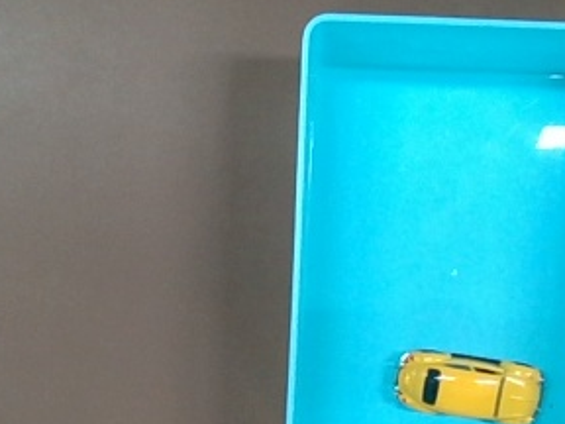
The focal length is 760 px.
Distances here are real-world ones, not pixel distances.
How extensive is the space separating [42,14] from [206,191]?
17.4 cm

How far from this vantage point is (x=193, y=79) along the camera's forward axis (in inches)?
22.40

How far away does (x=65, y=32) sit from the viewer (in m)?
0.568

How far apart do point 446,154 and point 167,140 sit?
204mm

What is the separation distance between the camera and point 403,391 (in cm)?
55.2

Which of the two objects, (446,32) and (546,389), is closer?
(446,32)

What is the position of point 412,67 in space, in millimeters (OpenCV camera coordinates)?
(93, -101, 565)

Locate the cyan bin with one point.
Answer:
[297, 275]

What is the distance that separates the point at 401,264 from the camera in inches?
22.36

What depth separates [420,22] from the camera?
0.471m

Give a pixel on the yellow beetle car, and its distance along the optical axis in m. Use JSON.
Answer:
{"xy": [469, 387], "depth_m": 0.538}

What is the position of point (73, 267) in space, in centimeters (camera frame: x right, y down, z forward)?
(-15.7, 4.2, 56.8)

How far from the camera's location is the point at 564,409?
22.01 inches

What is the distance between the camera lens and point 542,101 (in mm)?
569

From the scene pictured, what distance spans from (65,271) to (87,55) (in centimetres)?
15.9

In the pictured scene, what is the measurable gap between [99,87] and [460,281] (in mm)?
302

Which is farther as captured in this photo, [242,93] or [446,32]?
[242,93]

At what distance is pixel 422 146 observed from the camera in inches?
22.38
